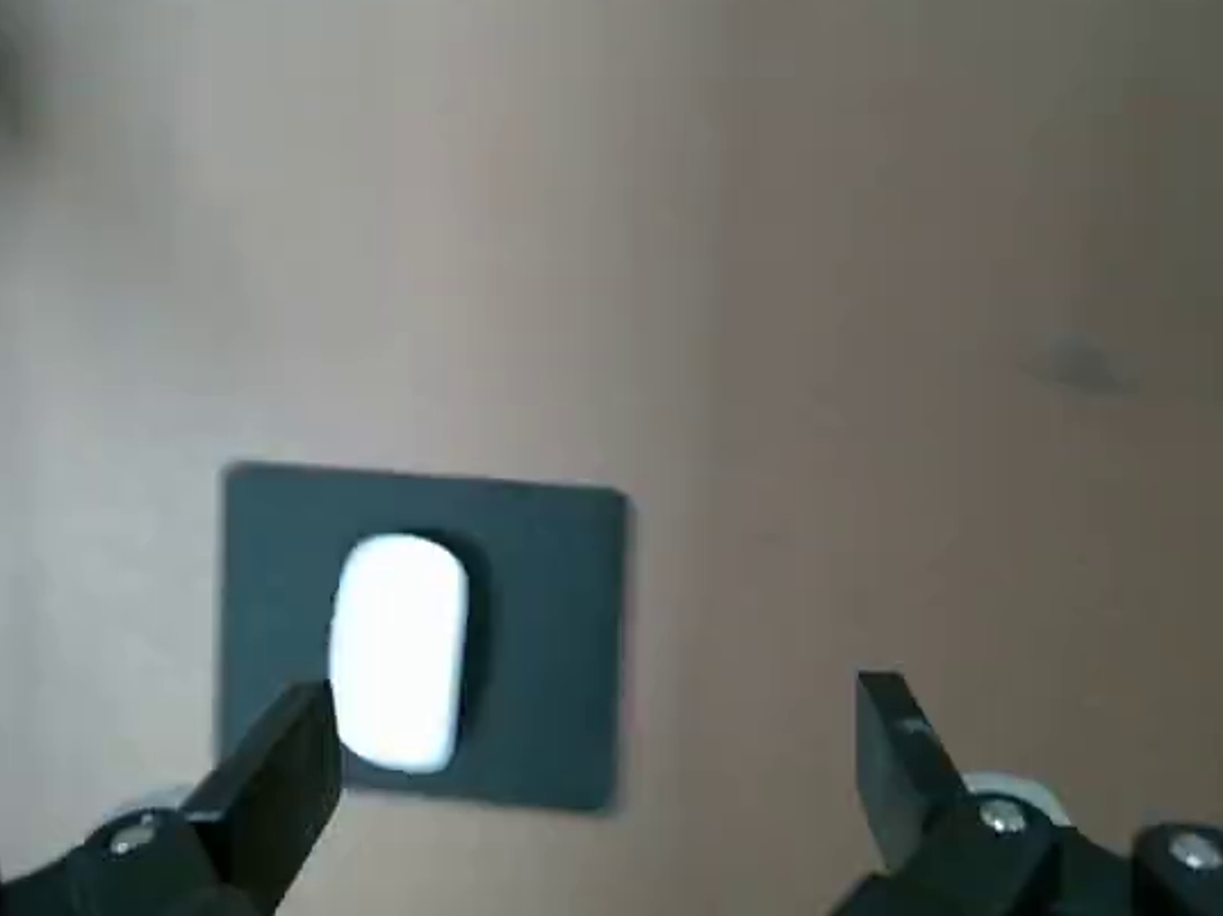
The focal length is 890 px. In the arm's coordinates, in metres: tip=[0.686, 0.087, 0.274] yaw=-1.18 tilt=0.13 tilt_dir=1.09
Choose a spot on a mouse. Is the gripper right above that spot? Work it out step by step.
Mouse: pixel (404, 648)
Going straight down, the gripper lands at: (683, 476)
Gap right in the image ≈ -0.133 m
Gap up in the image ≈ -0.081 m
Image right, in the arm's axes = (cos(yaw), sin(yaw)) = (cos(-1.18), sin(-1.18)) = (0.381, -0.925)
Image up, in the arm's axes = (-sin(yaw), cos(yaw)) = (0.925, 0.381)
Move = gap right × image right + gap up × image up = -0.133 × (0.381, -0.925) + (-0.081) × (0.925, 0.381) = (-0.126, 0.092) m
New position = tip + move = (0.686, 0.087) + (-0.126, 0.092) = (0.560, 0.179) m
Length of the move = √((-0.126)² + 0.092²) = 0.156 m
Lined up (within 0.02 m)? 0.156 ≥ 0.02, so no
